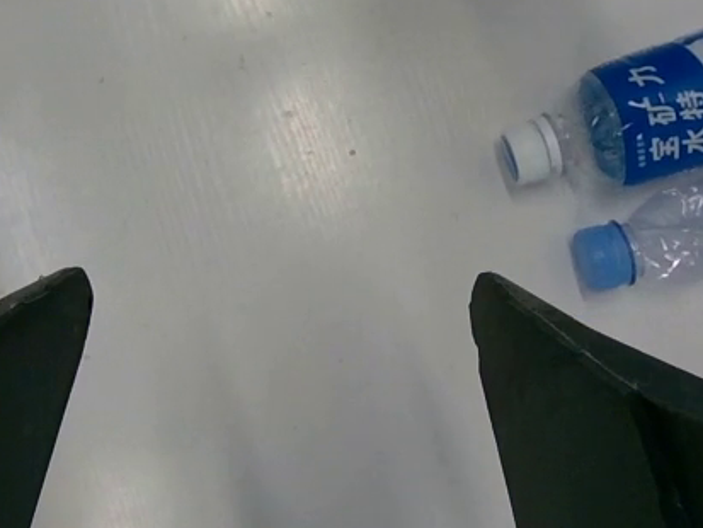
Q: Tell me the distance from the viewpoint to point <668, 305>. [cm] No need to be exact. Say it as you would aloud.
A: thirty-six centimetres
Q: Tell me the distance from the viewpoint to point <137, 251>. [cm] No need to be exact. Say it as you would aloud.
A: thirty-five centimetres
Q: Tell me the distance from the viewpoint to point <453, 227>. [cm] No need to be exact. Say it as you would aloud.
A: thirty-six centimetres
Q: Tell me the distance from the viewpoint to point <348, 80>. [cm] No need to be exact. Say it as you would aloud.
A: thirty-five centimetres
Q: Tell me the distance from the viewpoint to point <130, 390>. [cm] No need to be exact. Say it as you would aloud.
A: thirty-five centimetres
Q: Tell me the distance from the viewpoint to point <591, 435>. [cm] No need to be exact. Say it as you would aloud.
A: nine centimetres
